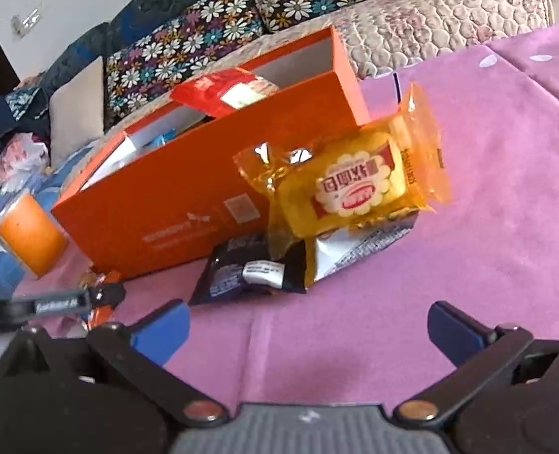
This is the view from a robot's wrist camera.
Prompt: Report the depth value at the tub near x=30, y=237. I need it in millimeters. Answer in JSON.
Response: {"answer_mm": 480}

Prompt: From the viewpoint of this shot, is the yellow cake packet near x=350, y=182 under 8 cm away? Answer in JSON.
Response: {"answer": false}

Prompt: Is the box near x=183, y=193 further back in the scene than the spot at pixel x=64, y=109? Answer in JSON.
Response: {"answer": false}

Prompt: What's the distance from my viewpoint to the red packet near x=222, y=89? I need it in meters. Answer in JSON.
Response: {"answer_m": 0.28}

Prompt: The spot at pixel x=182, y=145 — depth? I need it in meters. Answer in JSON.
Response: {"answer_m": 0.24}

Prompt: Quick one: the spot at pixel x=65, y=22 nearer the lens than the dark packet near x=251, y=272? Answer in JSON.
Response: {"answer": false}

